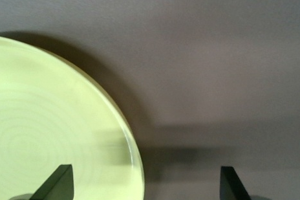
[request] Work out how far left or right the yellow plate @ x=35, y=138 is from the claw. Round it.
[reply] Left 3 in
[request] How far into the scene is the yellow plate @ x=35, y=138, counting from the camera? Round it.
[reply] 7 in
